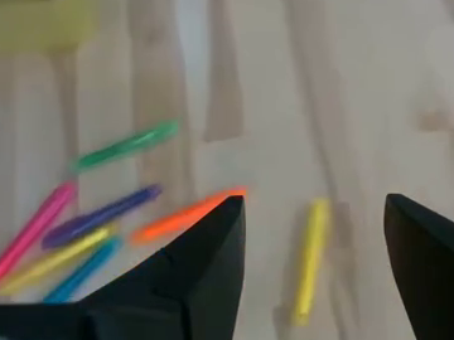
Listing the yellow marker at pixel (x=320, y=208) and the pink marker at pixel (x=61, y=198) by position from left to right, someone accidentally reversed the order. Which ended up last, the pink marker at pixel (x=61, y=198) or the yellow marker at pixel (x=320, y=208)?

the pink marker

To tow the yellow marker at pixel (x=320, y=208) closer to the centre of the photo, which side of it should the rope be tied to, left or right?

left

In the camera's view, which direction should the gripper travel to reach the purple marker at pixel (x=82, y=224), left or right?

left

